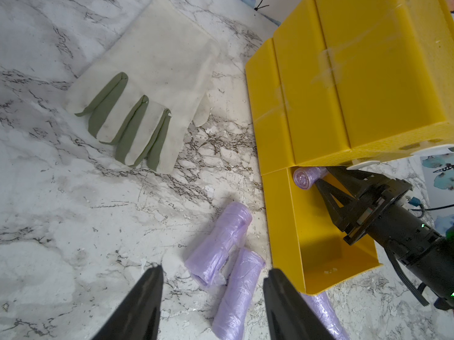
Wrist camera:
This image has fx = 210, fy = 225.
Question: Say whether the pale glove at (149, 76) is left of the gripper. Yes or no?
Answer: yes

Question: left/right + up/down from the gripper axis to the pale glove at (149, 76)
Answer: Go 8.8cm left and 5.4cm up.

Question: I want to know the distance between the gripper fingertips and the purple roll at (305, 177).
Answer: Roughly 30.7cm.

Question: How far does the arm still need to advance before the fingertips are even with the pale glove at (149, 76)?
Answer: About 25.1cm along the axis.

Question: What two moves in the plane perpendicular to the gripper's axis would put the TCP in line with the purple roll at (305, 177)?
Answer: The gripper should go 16.1cm right and 10.0cm down.

